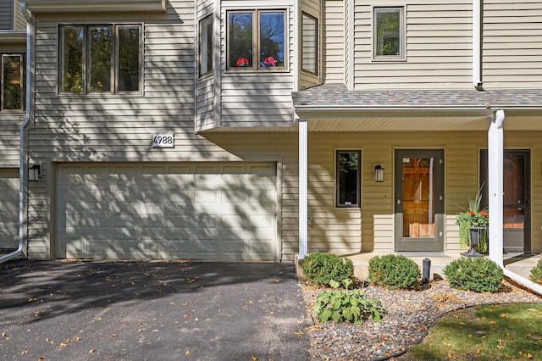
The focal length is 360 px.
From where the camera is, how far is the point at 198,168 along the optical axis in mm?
7438

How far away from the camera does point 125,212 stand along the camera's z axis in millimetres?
7461

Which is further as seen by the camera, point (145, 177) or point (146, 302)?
point (145, 177)

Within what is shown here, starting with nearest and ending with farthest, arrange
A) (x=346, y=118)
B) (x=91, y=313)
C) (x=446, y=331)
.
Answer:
(x=446, y=331)
(x=91, y=313)
(x=346, y=118)

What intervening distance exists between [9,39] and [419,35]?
8.39 m

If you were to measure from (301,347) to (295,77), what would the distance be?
470 cm

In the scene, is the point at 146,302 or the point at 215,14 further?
the point at 215,14

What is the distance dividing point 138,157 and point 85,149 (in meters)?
1.08

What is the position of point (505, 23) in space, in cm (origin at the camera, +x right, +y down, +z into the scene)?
(426, -286, 658)

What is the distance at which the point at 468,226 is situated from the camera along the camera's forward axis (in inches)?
251

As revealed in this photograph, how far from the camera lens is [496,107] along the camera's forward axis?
5.59 m

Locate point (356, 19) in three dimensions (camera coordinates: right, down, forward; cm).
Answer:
(157, -298, 670)

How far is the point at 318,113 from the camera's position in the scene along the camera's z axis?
18.9ft

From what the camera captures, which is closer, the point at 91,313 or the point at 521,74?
the point at 91,313

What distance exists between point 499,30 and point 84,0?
7.86 meters

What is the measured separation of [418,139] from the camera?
7102 millimetres

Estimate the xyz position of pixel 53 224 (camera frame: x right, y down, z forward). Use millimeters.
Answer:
(-4482, 917, 7469)

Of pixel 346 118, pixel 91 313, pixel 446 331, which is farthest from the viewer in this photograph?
pixel 346 118

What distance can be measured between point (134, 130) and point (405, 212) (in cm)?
564

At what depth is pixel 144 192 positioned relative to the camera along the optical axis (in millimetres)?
7457

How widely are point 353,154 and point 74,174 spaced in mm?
5750

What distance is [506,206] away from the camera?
7.05m

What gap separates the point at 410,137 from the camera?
712 centimetres
